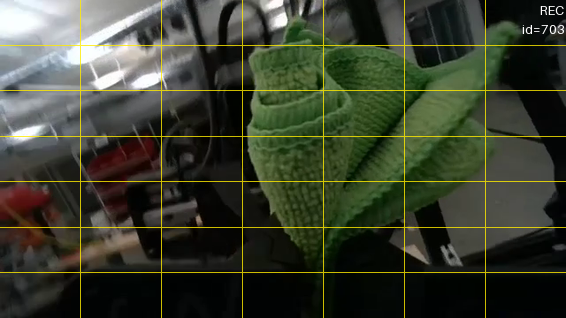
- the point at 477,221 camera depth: 7.1 feet
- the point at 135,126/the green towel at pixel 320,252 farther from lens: the point at 135,126
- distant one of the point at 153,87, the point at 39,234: the point at 153,87
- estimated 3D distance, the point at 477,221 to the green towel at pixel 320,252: 8.4 feet
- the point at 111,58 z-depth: 13.3 feet
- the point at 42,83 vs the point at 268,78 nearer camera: the point at 268,78
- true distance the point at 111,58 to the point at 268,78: 16.1 feet
